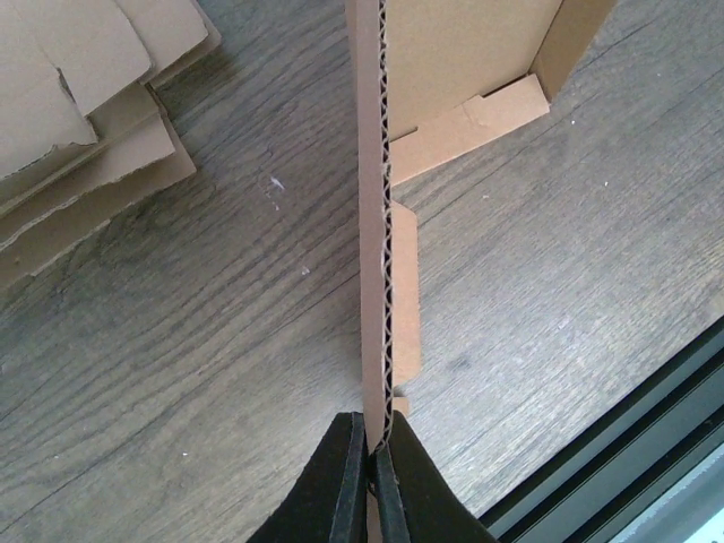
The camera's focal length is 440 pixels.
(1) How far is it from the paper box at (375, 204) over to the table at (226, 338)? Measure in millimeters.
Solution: approximately 238mm
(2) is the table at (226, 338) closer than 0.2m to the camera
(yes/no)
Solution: no
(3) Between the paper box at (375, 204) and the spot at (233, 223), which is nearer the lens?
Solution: the paper box at (375, 204)
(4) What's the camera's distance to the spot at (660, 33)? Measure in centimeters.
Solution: approximately 31.6cm
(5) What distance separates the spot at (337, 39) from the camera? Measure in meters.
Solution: approximately 0.311m
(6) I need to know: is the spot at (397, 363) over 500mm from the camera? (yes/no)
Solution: no
